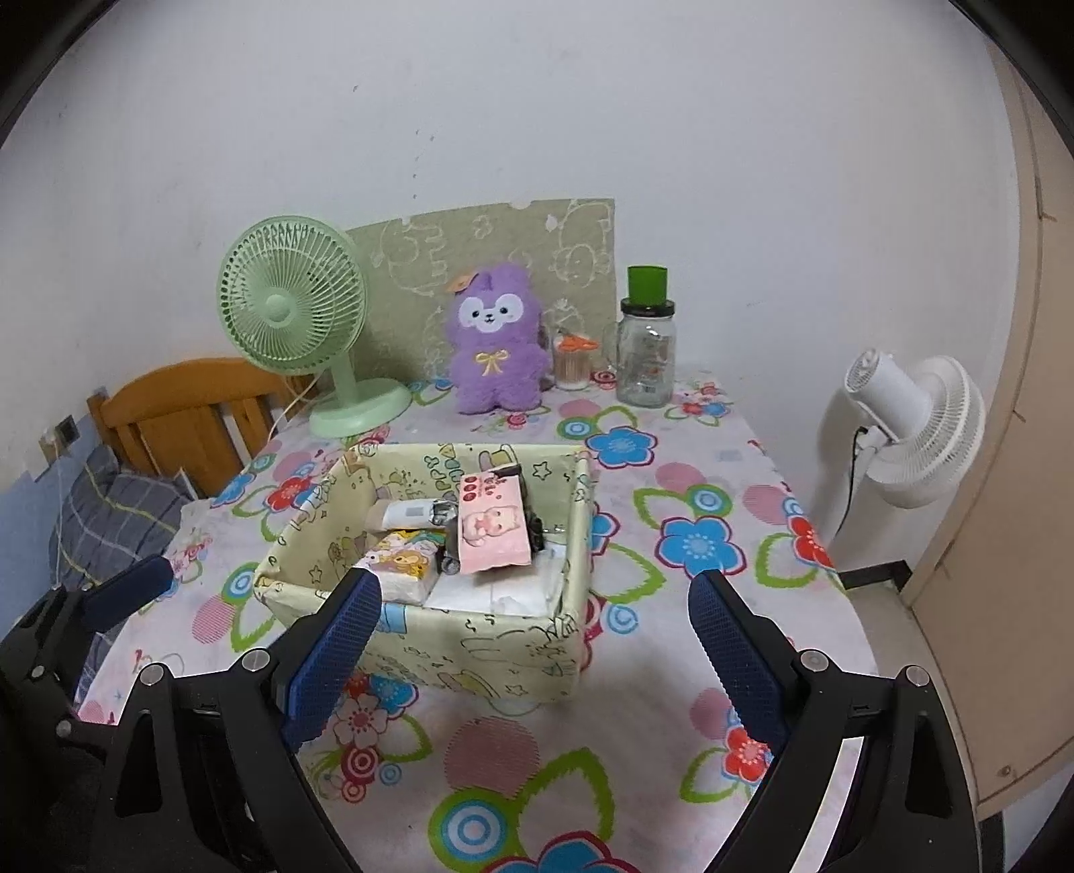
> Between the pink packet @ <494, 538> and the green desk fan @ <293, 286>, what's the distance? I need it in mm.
approx 389 mm
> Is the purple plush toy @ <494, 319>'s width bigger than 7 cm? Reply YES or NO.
YES
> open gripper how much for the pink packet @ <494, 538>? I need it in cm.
About 3.9 cm.
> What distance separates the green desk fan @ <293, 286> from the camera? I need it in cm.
The green desk fan @ <293, 286> sits about 38.8 cm away.
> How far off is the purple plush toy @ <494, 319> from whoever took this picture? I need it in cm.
The depth is 53.3 cm.
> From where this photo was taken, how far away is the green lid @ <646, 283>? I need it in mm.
459 mm or so.
